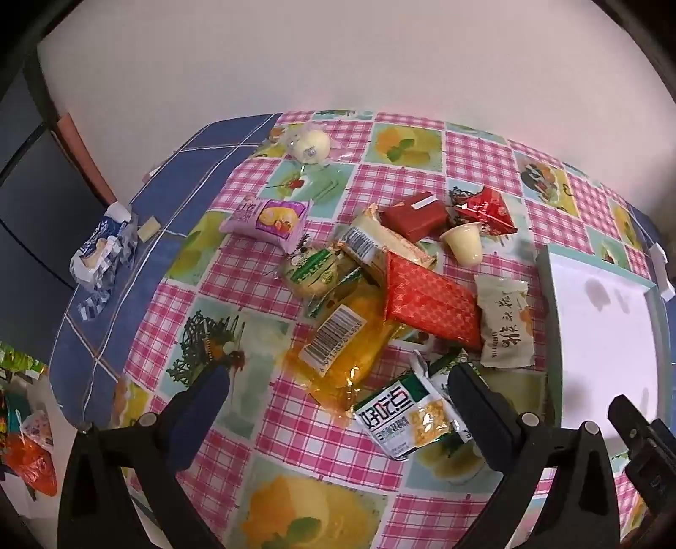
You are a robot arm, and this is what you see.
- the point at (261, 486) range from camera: 16 cm
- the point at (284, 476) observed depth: 17 cm
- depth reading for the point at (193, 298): 26 cm
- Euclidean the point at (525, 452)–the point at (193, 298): 30 cm
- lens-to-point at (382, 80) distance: 35 cm
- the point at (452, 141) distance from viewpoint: 34 cm
